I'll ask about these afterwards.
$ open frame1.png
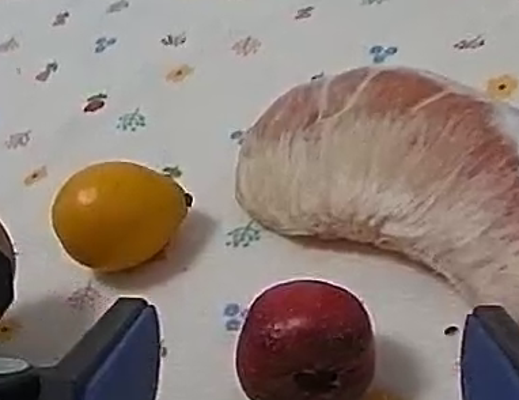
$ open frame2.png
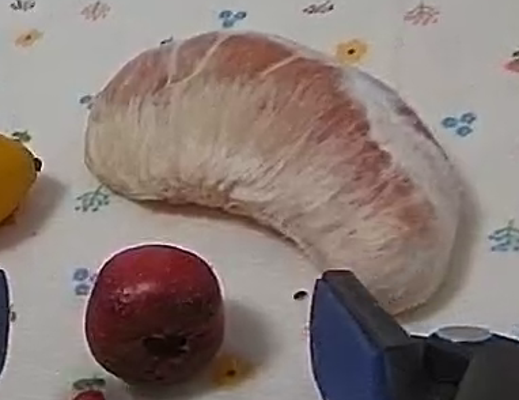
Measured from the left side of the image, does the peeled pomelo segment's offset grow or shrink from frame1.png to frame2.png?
shrink
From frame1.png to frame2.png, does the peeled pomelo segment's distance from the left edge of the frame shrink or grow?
shrink
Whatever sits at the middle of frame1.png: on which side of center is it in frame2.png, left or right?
left
